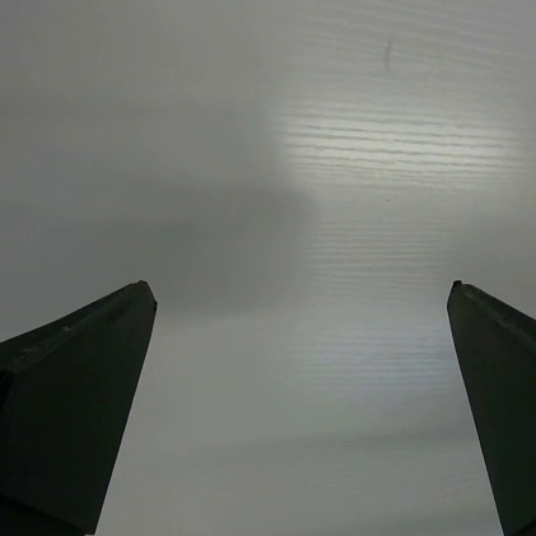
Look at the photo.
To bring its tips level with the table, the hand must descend 9.9 centimeters.
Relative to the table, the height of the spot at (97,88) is 0.0 centimeters.
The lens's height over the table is 23.7 centimeters.
